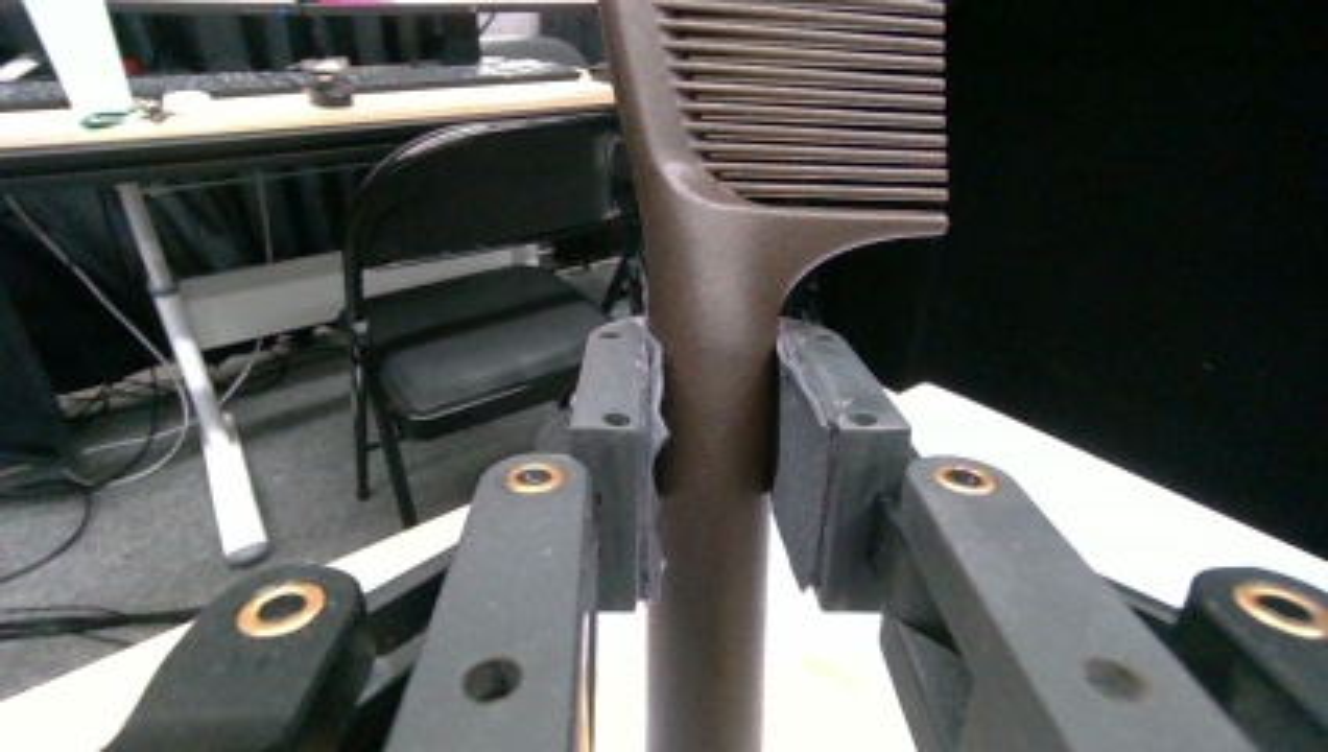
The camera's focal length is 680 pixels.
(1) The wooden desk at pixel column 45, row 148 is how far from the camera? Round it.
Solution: approx. 73 centimeters
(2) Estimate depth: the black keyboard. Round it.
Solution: approx. 133 centimeters
